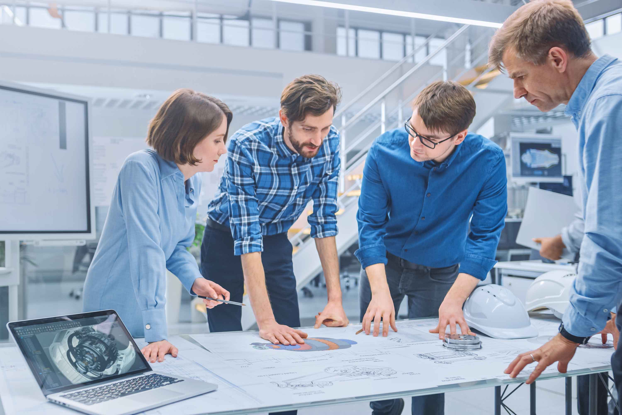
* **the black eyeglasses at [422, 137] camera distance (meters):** 2.50
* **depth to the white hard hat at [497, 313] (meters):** 2.40
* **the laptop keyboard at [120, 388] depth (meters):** 1.84
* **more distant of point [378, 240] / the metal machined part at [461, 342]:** point [378, 240]
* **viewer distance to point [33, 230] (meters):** 3.26
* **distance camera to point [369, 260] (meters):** 2.57
